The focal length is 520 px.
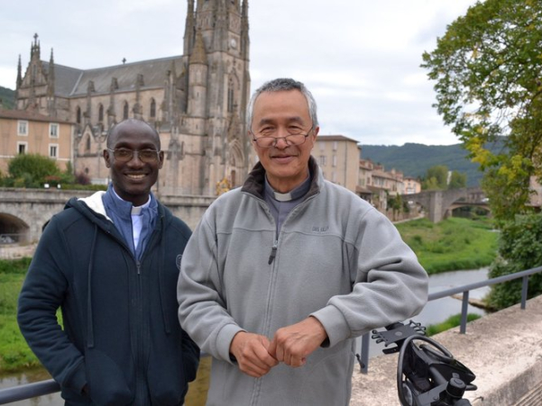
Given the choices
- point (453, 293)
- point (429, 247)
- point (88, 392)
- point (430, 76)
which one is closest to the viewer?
point (88, 392)

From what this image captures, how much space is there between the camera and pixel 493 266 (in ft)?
50.2

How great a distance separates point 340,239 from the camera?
6.14ft

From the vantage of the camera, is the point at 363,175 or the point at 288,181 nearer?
the point at 288,181

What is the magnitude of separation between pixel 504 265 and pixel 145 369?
14804 mm

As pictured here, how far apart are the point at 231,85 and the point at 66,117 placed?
2120 centimetres

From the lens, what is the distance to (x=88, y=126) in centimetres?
5439

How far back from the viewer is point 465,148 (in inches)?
351

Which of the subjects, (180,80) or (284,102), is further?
(180,80)

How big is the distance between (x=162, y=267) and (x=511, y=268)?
46.4 ft

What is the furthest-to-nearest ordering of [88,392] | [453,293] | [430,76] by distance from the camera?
[430,76]
[453,293]
[88,392]

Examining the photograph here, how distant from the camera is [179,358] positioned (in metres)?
2.14

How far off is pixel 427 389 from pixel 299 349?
0.46 m

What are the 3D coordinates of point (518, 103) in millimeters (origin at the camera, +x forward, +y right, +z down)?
(9251, 4402, -1783)

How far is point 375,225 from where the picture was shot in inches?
72.7

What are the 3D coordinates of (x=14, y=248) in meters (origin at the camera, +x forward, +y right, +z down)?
(28.26, -13.64, 2.40)

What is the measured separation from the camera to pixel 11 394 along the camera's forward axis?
195 centimetres

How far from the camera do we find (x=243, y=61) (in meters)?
54.1

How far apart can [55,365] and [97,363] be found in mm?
146

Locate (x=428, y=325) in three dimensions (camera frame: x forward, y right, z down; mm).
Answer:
(15519, 4700, 3651)

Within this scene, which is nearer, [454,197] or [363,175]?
[454,197]

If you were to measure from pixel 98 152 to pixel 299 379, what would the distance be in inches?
2119

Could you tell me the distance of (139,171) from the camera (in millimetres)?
2261
